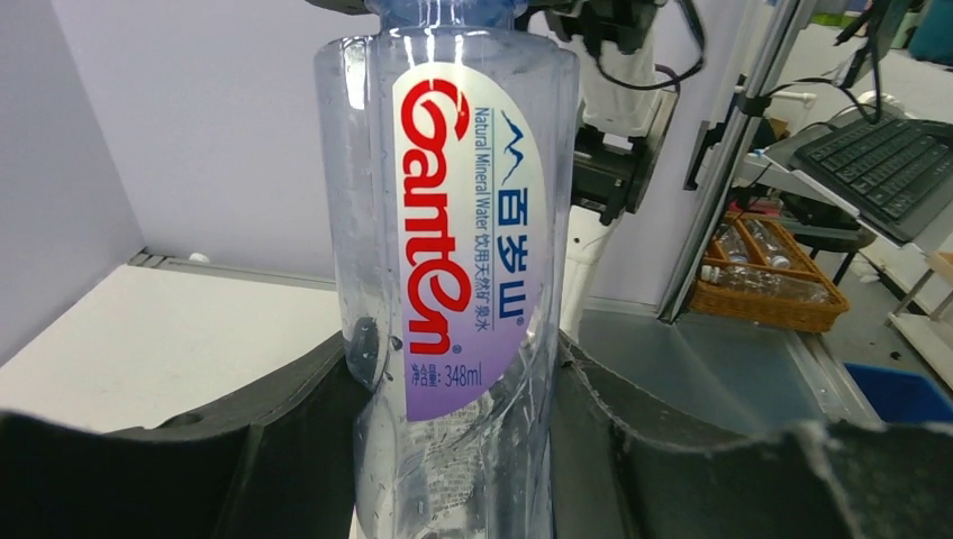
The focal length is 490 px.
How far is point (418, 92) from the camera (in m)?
0.076
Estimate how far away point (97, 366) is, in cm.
71.5
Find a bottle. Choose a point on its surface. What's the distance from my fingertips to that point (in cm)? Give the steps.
Where the fingertips would meet: pixel (457, 330), depth ≈ 14.9 cm
Bottle: pixel (447, 92), depth ≈ 7.6 cm
Ahead = object depth - fingertip depth = 7.6 - 14.9 = -7.3 cm
Right of the fingertips ≈ 0.1 cm
Down from the fingertips ≈ -4.6 cm
Straight-line distance = √(ahead² + right² + down²) = √((-7.3)² + 0.1² + (-4.6)²) = 8.6 cm
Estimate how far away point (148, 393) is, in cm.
68.4
